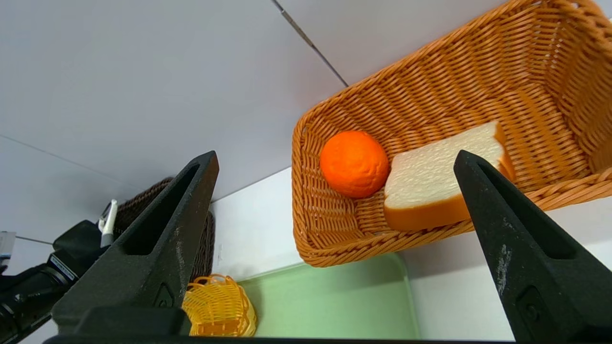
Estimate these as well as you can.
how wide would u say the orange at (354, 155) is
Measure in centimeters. The orange at (354, 155) has a width of 7.0cm.
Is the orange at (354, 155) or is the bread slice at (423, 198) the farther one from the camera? As for the orange at (354, 155) and the bread slice at (423, 198), the farther away is the orange.
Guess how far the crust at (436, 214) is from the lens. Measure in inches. The camera is separated from the crust at (436, 214) by 9.0in.
